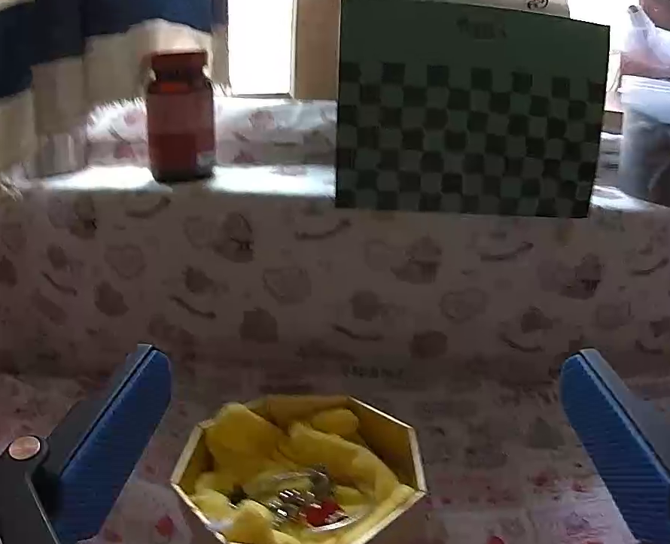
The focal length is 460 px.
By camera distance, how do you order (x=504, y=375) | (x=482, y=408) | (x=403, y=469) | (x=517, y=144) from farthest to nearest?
(x=504, y=375), (x=482, y=408), (x=517, y=144), (x=403, y=469)

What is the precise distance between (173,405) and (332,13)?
37.8 centimetres

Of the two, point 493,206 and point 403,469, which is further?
point 493,206

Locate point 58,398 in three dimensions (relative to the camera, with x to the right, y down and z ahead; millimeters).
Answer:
(-230, 111, 326)

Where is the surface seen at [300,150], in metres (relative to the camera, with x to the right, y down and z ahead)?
(-0.031, -0.108, 0.403)

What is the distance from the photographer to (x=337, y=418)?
0.262 metres

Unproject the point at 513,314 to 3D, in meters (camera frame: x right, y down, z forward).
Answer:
(0.137, 0.035, 0.337)

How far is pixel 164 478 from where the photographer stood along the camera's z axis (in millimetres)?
243

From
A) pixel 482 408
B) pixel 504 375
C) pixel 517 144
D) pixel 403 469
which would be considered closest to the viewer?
pixel 403 469

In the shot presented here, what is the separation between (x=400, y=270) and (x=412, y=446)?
14.0 centimetres

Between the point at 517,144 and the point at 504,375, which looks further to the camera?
the point at 504,375

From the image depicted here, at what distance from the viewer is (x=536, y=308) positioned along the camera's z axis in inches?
13.13

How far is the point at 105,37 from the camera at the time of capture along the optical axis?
0.255 meters

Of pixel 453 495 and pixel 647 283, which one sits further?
pixel 647 283

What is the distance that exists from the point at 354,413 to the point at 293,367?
0.100 m

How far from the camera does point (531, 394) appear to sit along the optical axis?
0.310 meters

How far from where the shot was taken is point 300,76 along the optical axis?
1.405ft

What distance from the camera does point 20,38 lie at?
0.726ft

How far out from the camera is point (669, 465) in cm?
6.0

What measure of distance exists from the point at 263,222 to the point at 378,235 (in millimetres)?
81

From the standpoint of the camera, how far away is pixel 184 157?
33.1 cm

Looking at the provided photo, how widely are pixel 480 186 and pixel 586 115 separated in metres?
0.084

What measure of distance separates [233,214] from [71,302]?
183 millimetres
